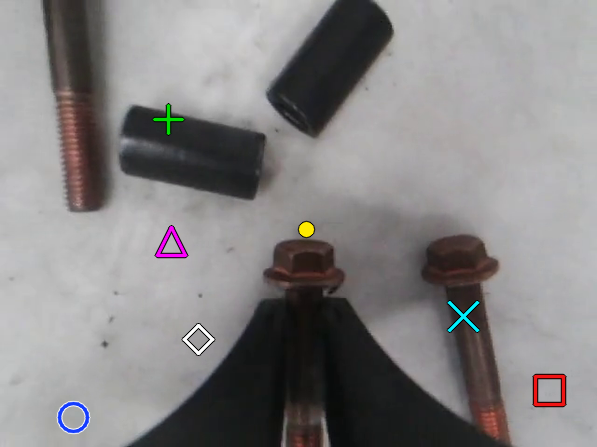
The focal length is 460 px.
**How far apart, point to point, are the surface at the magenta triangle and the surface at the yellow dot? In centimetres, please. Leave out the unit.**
4.0

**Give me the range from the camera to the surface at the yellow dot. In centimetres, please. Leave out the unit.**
14.0

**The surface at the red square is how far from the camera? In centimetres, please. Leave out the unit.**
15.0

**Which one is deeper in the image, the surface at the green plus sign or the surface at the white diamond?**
surface at the white diamond

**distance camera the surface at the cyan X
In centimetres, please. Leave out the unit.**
13.1

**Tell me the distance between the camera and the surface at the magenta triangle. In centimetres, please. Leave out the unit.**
13.6

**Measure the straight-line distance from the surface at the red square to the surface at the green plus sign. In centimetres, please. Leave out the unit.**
14.4

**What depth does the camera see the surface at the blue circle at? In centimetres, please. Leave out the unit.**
13.6

